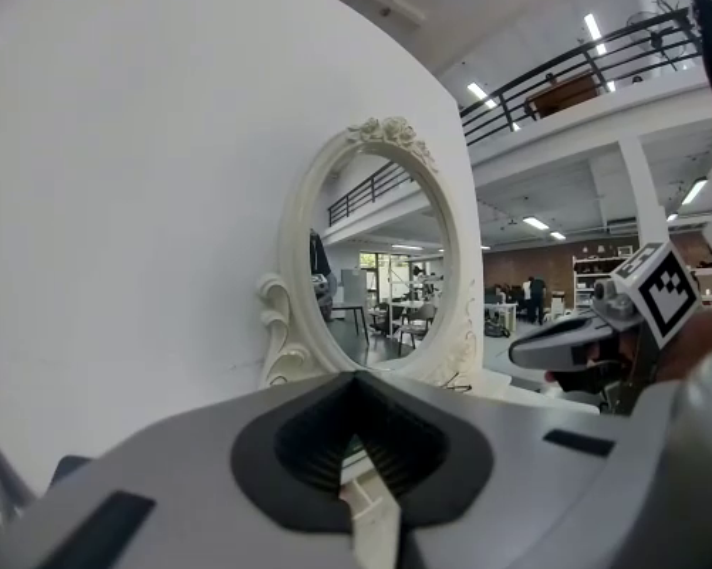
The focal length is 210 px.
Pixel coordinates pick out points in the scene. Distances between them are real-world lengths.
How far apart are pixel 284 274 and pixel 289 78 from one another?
486 millimetres

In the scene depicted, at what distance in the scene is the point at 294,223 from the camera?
14.77 inches

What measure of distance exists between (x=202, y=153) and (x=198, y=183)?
6.3 centimetres

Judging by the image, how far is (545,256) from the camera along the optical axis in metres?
4.950

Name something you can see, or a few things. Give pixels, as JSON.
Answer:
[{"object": "mirror", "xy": [385, 270]}]

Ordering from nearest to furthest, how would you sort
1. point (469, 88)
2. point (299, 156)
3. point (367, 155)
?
1. point (299, 156)
2. point (367, 155)
3. point (469, 88)

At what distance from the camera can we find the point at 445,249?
2.119 feet

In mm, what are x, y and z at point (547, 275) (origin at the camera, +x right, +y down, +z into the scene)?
(5356, -162, 4855)

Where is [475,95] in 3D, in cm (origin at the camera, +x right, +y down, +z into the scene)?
(288.6, -444.8, 364.1)

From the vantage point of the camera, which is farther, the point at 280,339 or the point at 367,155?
the point at 367,155

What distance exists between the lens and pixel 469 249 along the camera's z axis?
674 millimetres

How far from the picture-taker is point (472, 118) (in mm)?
2638

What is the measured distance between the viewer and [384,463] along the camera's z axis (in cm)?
8.6

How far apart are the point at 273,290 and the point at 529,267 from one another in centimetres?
701.2

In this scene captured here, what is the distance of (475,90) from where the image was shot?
137.02 inches

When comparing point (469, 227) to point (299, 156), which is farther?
point (469, 227)

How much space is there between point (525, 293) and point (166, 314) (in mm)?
6981

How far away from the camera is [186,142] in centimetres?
29.2
